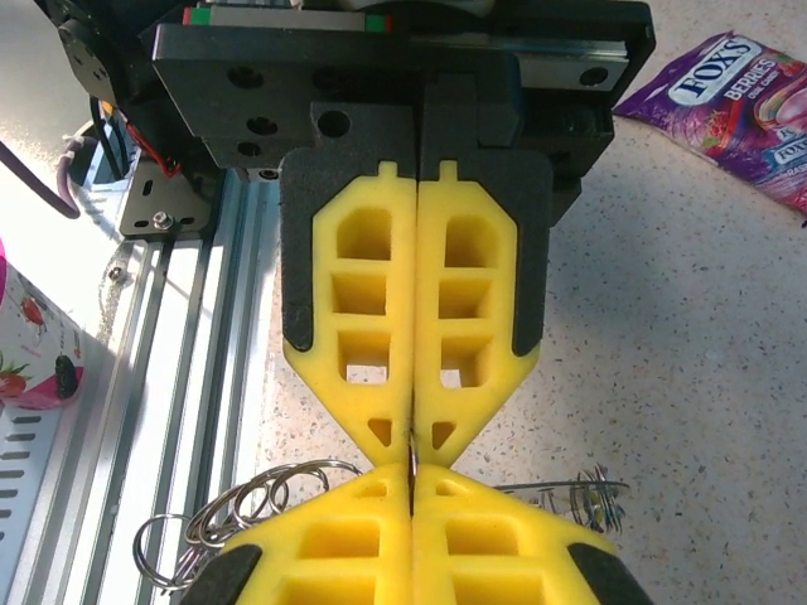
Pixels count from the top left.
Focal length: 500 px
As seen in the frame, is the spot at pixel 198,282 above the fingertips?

Yes

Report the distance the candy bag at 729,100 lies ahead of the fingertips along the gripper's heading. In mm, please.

Roughly 329 millimetres

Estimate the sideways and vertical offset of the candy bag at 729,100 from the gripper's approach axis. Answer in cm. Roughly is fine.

Right 24 centimetres, up 5 centimetres

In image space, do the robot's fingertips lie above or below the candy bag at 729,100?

Below

